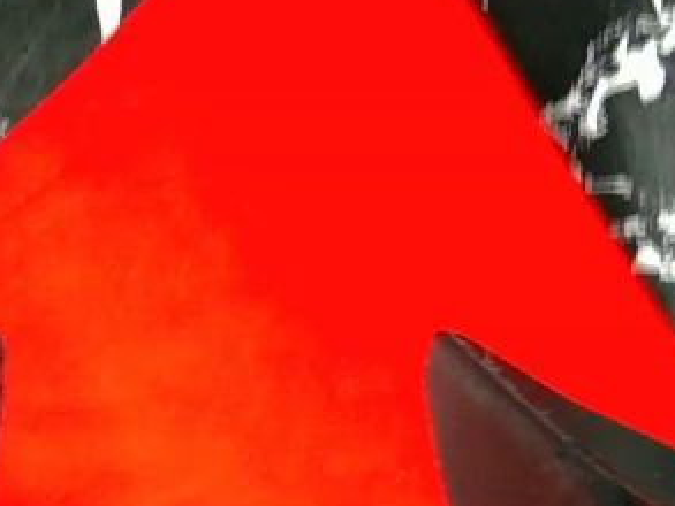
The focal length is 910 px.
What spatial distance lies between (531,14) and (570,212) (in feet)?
0.159

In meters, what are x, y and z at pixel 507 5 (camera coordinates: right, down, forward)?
(0.038, -0.056, 0.210)

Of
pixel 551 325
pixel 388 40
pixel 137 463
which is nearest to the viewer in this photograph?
pixel 388 40

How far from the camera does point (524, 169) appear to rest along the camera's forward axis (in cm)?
22.3

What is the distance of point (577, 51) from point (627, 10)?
0.044ft

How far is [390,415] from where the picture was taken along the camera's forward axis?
25.2 cm

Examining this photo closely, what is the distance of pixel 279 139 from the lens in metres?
0.227

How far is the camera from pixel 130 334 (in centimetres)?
25.4

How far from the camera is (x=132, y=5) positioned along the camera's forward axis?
0.221 m

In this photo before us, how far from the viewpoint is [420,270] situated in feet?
0.771

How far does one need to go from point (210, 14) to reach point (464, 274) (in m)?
0.091

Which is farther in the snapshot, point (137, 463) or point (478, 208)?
point (137, 463)

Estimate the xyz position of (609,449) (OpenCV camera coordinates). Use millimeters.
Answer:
(28, 20, 98)

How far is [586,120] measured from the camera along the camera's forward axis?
218mm

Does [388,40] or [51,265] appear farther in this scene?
[51,265]

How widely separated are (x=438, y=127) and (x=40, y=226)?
11.2 cm

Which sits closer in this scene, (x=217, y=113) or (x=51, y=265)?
(x=217, y=113)

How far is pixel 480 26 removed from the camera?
212 millimetres

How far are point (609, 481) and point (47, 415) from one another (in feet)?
0.700

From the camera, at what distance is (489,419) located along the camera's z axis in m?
0.120

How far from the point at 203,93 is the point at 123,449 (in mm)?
113

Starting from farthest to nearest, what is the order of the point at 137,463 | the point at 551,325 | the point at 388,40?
the point at 137,463 → the point at 551,325 → the point at 388,40

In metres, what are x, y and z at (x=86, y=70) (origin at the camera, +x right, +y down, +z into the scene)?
(-0.065, -0.048, 0.228)
